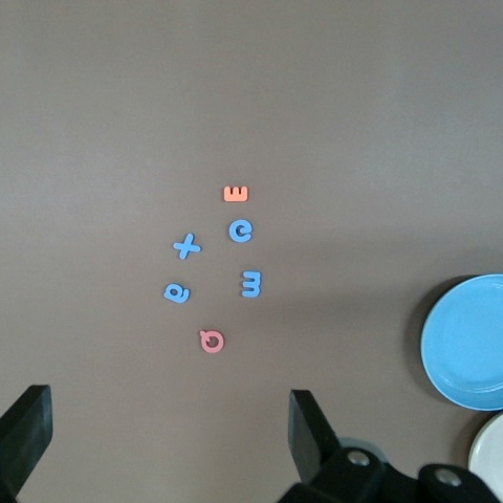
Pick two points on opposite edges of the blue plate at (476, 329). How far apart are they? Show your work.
Physical size ~ 18.9 cm
Opposite edges: (474, 278), (474, 409)
Size in pixels = 409 - 278 = 131 px
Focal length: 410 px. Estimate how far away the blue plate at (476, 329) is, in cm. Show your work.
Depth = focal length * physical size / size in pixels = 410 * 18.9 / 131 = 59.2 cm
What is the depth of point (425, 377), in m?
0.60
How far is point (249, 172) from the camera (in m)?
0.57
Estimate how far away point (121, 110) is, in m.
0.56
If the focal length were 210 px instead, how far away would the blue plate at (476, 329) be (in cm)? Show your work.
Depth = focal length * physical size / size in pixels = 210 * 18.9 / 131 = 30.3 cm
